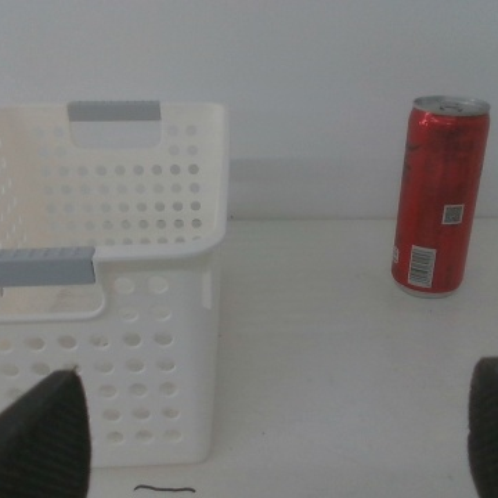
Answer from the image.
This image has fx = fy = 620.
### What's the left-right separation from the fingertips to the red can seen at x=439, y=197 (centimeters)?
12.4 to the right

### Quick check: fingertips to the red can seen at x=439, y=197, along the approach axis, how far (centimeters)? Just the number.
32.4

